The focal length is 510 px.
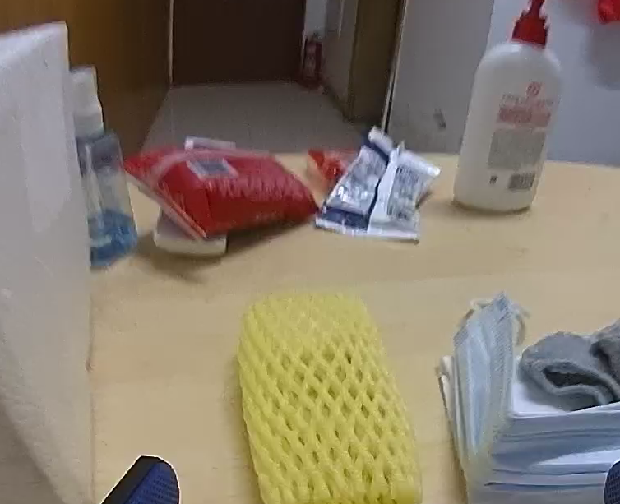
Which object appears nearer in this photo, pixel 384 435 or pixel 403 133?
pixel 384 435

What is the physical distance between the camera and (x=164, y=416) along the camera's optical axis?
220 millimetres

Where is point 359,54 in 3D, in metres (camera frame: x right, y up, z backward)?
(0.263, 1.192, -2.882)

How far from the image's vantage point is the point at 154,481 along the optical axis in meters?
0.10

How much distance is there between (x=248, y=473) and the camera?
195 millimetres

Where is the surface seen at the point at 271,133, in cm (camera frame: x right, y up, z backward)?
(-22.9, 67.7, -285.0)

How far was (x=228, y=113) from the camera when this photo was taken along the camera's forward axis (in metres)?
3.22

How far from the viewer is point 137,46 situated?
2.38 m

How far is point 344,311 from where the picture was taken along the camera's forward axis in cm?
23.9

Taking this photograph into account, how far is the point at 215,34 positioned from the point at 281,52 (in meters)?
0.56

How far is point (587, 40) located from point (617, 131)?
1.352ft

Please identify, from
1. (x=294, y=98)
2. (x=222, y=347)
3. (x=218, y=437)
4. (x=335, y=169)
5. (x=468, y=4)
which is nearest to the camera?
(x=218, y=437)

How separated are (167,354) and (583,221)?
371 mm

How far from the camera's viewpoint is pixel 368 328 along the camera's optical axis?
0.23 m

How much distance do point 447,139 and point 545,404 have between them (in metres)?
1.69

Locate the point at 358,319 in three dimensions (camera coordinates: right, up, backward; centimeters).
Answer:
(2.2, -3.2, -23.6)

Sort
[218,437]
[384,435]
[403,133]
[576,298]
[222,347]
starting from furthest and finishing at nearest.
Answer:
[403,133]
[576,298]
[222,347]
[218,437]
[384,435]

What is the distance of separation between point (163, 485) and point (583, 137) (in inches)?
76.34

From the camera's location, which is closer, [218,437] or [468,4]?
[218,437]

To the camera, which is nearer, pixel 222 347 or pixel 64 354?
pixel 64 354

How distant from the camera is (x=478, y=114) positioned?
37.4 cm

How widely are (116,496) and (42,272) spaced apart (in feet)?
0.37

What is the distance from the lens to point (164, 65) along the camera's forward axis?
3.39 meters
